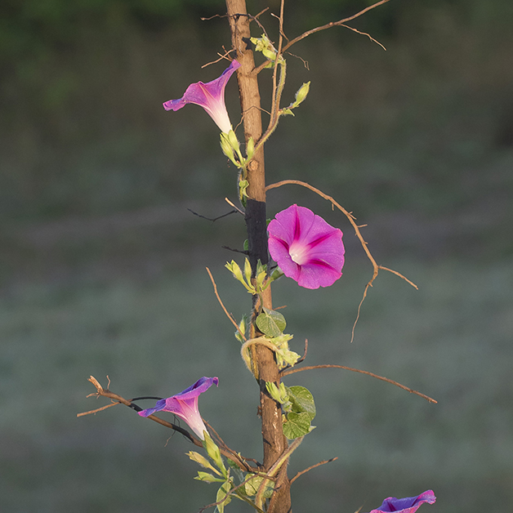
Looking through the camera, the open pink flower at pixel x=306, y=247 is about 85.0 cm away.
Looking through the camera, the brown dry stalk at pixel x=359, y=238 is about 87.0 cm away.
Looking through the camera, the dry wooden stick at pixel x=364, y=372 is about 89.6 cm away.
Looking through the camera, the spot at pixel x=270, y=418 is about 85.6 cm away.
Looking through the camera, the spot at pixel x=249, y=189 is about 84.7 cm away.
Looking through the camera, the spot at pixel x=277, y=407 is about 85.7 cm away.
